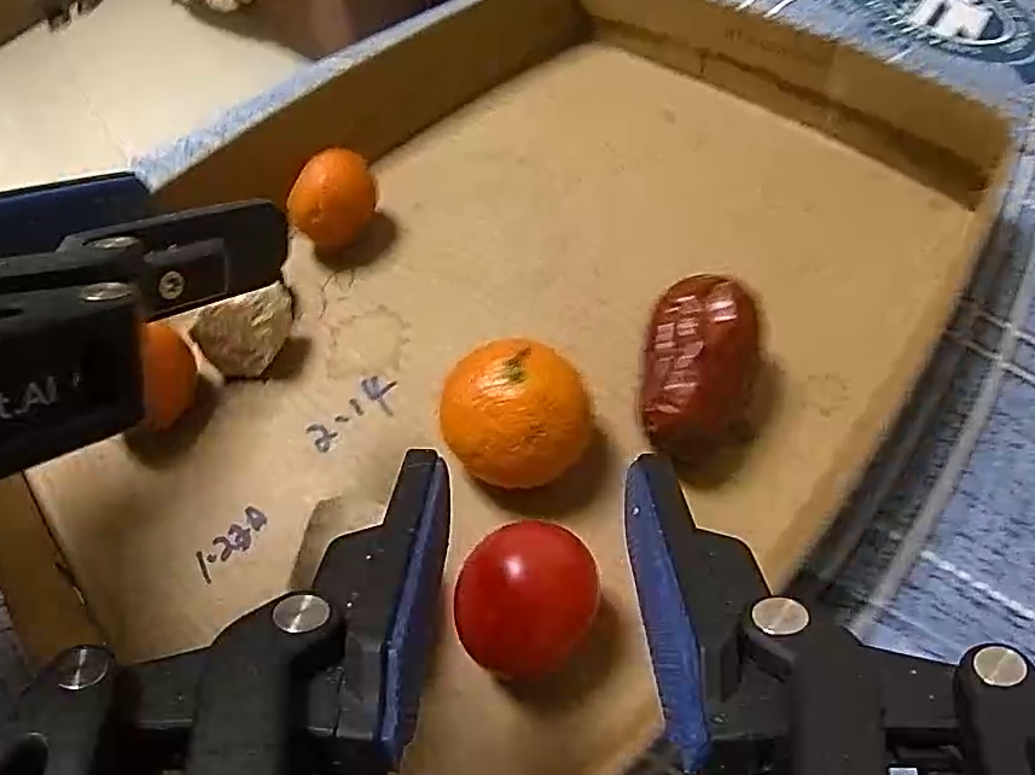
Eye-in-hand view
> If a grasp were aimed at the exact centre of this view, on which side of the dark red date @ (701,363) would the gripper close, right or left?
left
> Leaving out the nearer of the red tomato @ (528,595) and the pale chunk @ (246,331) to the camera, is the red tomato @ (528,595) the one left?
no
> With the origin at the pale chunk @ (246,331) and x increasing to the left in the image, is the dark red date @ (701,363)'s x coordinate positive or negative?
negative
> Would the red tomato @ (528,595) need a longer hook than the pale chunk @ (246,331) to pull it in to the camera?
no
